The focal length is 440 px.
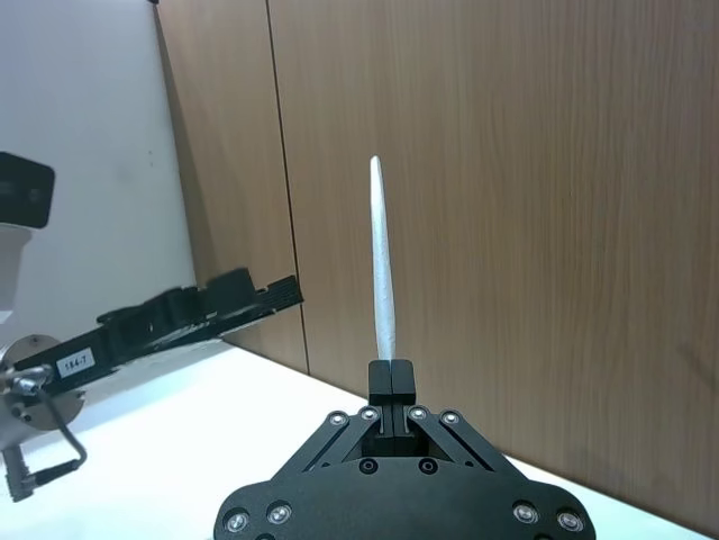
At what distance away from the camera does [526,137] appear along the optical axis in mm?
389

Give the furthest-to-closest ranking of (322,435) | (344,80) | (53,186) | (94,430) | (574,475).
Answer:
(94,430) → (344,80) → (574,475) → (53,186) → (322,435)

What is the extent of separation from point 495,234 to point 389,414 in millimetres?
314

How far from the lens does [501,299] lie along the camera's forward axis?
0.442m

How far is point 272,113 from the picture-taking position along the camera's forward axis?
631 millimetres

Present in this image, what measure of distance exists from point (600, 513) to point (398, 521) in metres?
0.384

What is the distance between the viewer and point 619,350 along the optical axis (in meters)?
0.373

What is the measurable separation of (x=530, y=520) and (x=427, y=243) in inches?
15.86

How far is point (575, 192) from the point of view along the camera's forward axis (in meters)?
0.369

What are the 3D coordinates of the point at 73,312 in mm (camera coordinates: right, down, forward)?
(-513, 75, 779)

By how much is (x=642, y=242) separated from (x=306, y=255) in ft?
1.411

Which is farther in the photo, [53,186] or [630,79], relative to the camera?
[630,79]

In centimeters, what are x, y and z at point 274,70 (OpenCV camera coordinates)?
(-12.0, -27.7, 60.9)

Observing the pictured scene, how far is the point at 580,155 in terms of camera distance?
361mm

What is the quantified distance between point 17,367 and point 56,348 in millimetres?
24

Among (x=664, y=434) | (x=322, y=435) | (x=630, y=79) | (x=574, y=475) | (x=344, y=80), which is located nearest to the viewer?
(x=322, y=435)

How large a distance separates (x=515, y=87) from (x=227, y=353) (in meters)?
0.666

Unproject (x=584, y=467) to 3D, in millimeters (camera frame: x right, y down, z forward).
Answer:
(213, 189, 419)

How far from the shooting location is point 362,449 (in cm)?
14.1

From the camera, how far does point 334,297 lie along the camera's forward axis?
625 mm

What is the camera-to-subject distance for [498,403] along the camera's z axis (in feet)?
1.548

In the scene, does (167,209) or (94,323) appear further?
(167,209)

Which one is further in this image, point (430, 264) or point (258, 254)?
point (258, 254)
